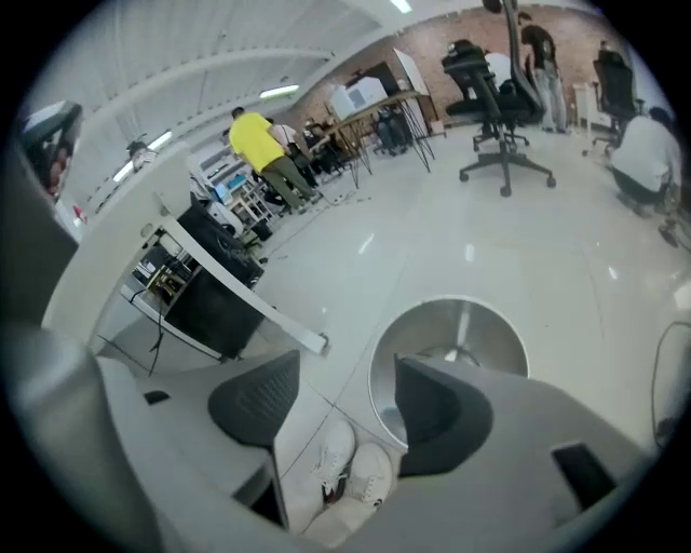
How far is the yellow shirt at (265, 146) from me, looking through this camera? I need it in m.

1.651 m

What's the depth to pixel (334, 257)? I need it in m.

1.078 m

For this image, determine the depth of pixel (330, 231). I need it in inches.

54.7 in

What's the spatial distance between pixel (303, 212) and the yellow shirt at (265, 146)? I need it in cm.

106.4 cm

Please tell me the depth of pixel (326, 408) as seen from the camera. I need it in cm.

46.5 cm

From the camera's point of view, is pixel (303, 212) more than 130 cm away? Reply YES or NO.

YES

